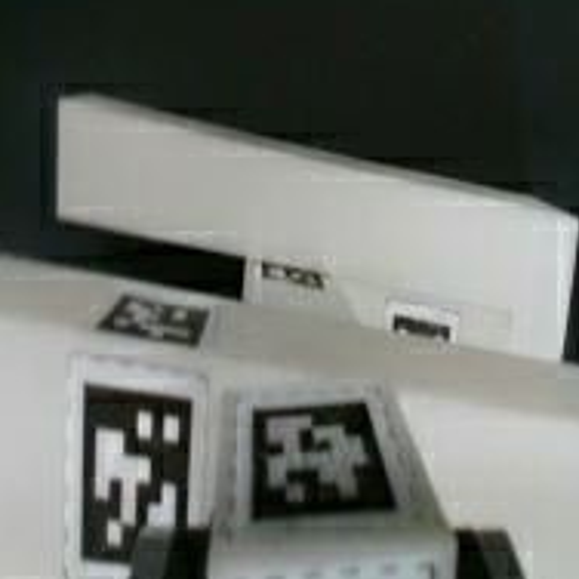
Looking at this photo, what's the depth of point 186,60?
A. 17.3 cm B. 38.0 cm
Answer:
A
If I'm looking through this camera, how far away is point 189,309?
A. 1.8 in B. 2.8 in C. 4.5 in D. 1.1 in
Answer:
C
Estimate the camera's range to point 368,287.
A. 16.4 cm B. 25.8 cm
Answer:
A
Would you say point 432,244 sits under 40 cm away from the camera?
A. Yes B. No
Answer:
A
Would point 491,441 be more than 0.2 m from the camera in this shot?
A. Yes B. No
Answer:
B
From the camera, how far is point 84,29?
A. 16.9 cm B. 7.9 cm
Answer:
A
